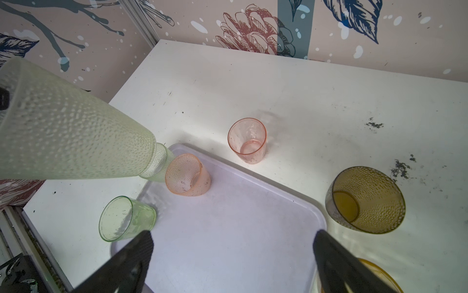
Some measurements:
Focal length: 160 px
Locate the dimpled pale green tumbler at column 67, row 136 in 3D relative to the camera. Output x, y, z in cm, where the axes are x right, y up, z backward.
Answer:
(-11.6, 0.5, -11.4)
